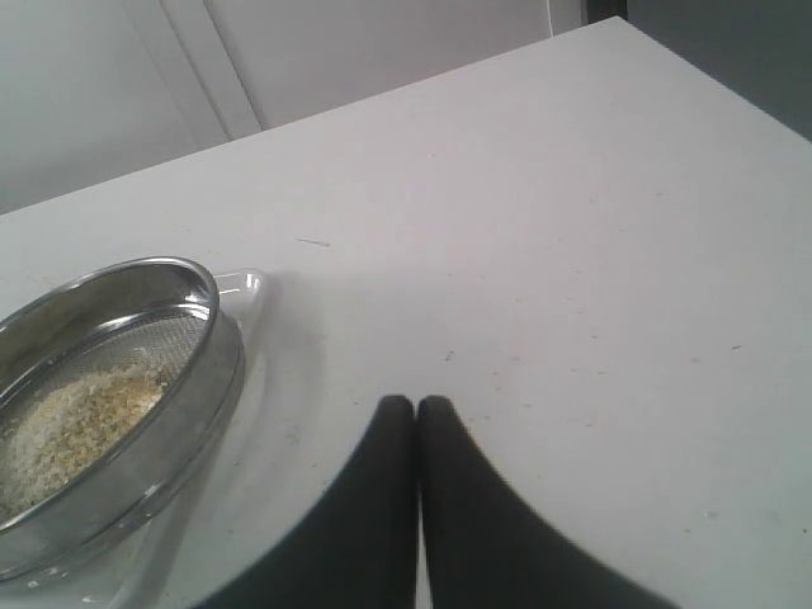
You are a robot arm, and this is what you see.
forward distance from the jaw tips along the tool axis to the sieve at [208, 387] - 200mm.
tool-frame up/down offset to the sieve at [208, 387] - Down 102mm.
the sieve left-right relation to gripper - Left.
